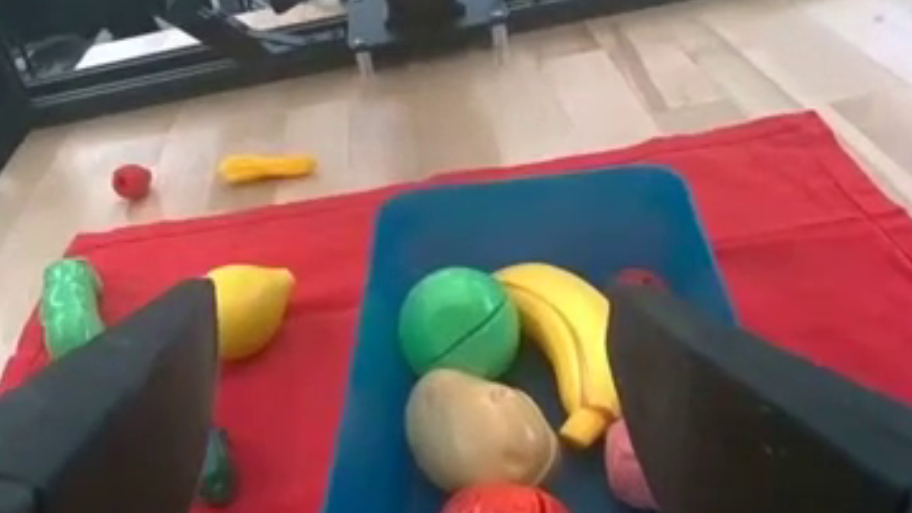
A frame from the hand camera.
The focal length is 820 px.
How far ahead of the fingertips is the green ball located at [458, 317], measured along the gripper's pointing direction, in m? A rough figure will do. The green ball located at [458, 317] lies ahead of the gripper tips, along the gripper axis, by 0.18m.
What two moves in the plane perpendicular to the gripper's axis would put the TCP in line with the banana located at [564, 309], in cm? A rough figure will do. The sideways and vertical offset from the gripper's axis to the banana located at [564, 309] is 8cm to the right and 10cm down.
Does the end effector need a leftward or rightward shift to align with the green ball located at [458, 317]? With the gripper as reference, the green ball located at [458, 317] sits to the right.
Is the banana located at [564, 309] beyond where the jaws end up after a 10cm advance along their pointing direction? yes
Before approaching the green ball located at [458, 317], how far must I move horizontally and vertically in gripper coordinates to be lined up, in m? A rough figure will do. In the tool frame, pointing the fingers straight at the green ball located at [458, 317] calls for a shift of 0.03m to the right and 0.10m down.
